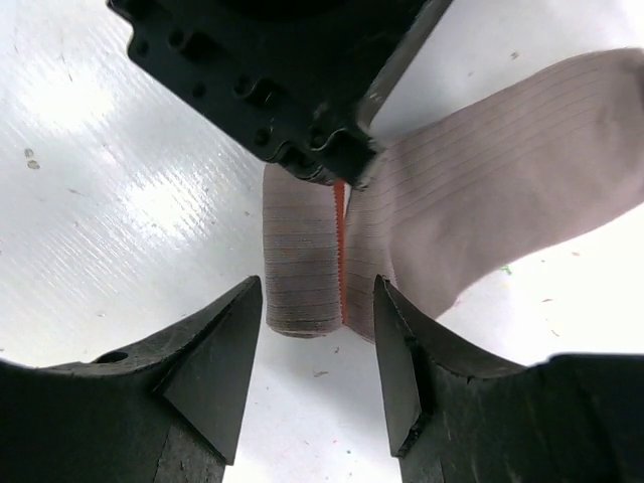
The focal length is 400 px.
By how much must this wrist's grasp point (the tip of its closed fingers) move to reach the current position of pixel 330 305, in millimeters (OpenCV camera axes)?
(5, 8, 8)

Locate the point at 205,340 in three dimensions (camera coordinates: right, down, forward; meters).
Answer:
(-0.028, 0.022, 0.087)

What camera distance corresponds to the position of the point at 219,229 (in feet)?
0.601

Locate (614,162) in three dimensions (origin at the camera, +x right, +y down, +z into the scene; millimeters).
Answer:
(143, -39, 196)

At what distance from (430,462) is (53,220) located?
0.183 metres

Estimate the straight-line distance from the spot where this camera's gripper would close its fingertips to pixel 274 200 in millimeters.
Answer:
40

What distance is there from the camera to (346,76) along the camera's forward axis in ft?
0.239

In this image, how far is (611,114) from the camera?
0.633 ft

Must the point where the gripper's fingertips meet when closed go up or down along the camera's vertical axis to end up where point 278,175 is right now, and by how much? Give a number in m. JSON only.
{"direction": "up", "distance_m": 0.045}

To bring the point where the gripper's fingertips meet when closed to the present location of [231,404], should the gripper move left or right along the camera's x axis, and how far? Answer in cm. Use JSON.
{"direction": "left", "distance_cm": 2.2}

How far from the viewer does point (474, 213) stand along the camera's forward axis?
0.193 meters

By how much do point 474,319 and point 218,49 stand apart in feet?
0.573

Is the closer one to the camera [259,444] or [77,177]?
[77,177]

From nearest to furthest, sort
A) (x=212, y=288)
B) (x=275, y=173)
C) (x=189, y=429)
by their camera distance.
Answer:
(x=189, y=429)
(x=275, y=173)
(x=212, y=288)

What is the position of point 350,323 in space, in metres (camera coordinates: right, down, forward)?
(0.010, 0.040, 0.191)

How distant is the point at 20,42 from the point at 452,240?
20.8cm

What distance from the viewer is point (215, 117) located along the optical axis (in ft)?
0.288

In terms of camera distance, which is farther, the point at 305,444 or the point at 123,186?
the point at 305,444

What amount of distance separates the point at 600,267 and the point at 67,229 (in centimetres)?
26.2

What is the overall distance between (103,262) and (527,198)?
0.205 m

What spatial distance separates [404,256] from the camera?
0.188 m

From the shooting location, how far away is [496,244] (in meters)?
0.196

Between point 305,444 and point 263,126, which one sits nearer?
point 263,126

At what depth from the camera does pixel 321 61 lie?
0.074m

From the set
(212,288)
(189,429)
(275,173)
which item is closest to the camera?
(189,429)

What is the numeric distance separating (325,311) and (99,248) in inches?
4.28

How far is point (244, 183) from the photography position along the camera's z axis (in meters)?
0.181
